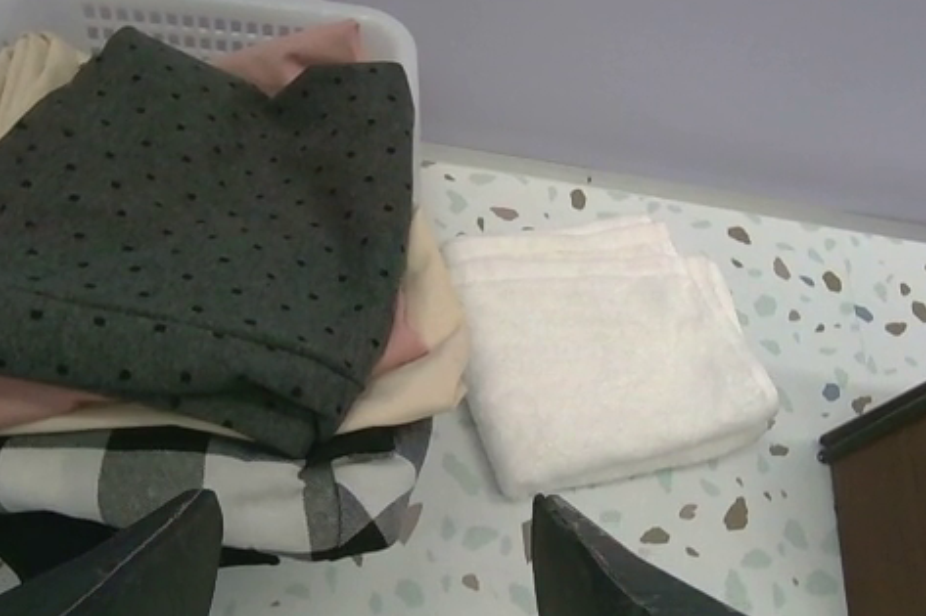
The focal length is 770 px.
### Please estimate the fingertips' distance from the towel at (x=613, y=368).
35.8 cm.

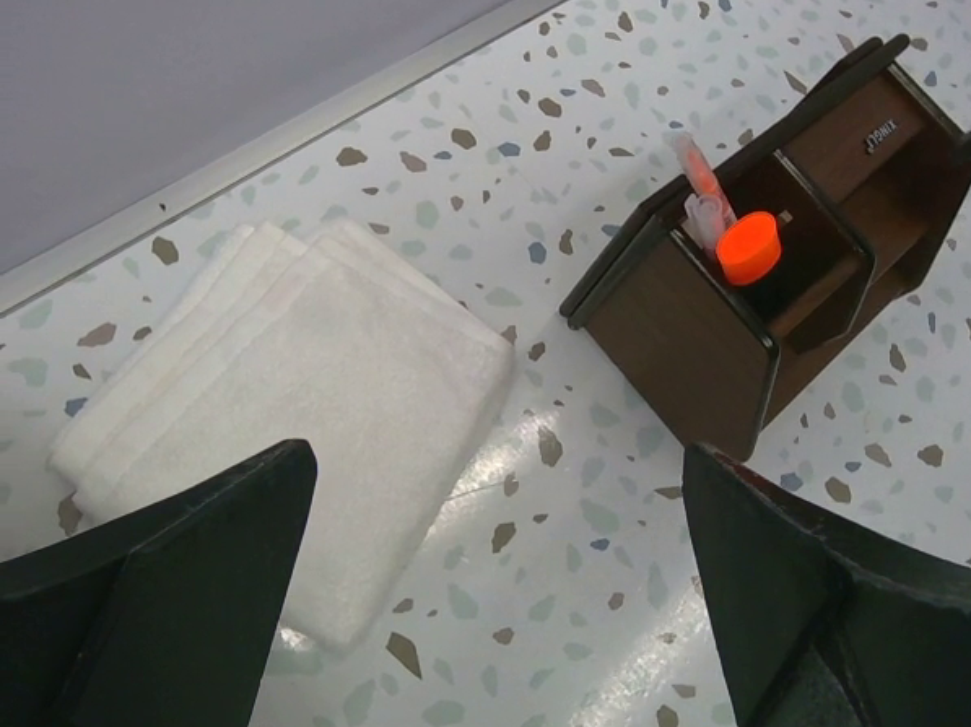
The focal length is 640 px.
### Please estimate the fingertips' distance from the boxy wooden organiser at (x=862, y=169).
27.4 cm.

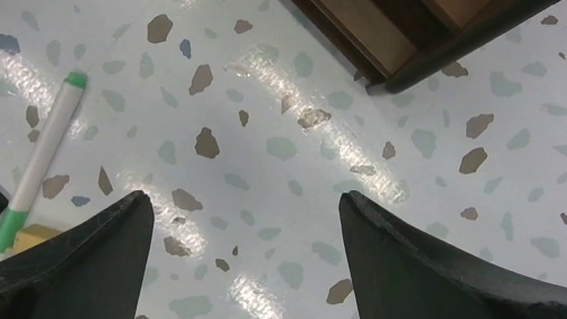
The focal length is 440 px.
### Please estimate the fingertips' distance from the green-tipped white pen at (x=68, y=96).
17.1 cm.

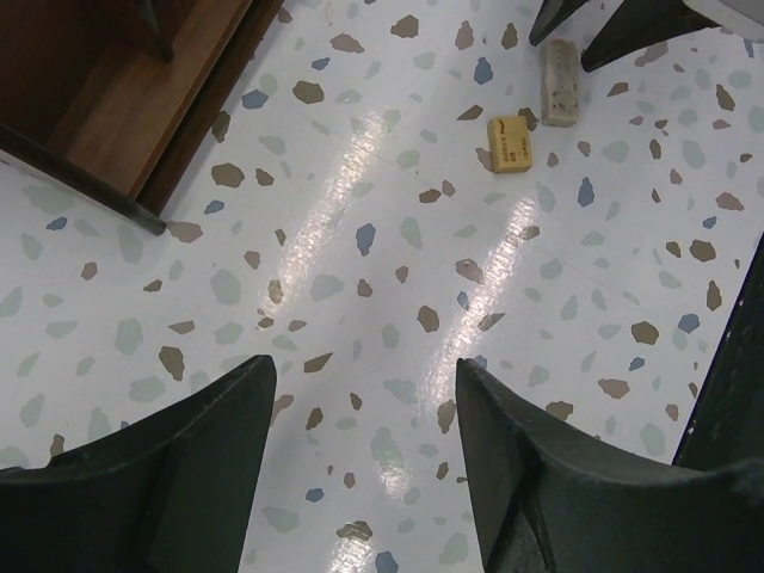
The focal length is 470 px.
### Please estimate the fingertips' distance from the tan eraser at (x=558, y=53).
25.7 cm.

